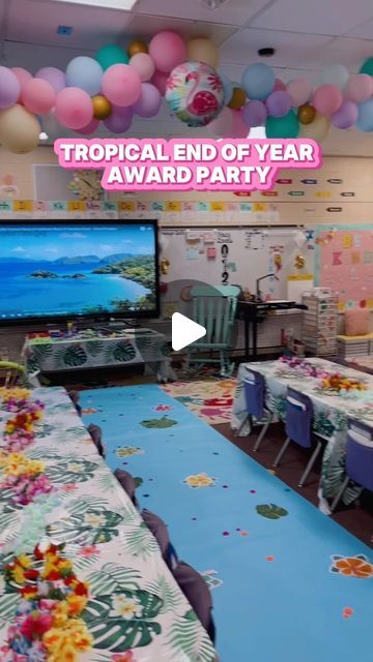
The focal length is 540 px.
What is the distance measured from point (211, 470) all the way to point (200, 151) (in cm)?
304

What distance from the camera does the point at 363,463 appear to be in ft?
9.31

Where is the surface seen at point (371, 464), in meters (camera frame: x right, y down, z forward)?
(0.95, 0.69, 2.78)

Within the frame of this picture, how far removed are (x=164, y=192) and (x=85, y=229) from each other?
117cm

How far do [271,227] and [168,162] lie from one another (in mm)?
2575

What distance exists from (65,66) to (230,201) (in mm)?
3307

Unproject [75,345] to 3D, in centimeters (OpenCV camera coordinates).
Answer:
(-120, 16, 584)

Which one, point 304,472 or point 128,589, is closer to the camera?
point 128,589

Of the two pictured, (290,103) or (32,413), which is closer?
(32,413)

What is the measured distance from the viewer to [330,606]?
7.57 feet

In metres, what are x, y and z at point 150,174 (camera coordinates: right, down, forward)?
(-0.33, -1.45, 5.00)

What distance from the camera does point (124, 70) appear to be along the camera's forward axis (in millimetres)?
3562

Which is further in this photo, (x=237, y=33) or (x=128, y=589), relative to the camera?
(x=237, y=33)

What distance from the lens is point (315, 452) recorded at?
11.8ft

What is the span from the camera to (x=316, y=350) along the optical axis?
727cm

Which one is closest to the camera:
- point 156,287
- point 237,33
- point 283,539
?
point 283,539

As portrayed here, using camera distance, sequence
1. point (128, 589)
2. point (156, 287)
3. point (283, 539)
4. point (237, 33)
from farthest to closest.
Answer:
point (156, 287) → point (237, 33) → point (283, 539) → point (128, 589)

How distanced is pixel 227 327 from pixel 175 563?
16.0ft

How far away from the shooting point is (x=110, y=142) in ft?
16.2

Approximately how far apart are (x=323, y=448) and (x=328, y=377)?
54cm

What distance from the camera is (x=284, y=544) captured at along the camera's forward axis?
2.79m

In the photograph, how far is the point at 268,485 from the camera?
3.51 meters

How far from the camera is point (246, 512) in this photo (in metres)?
3.14
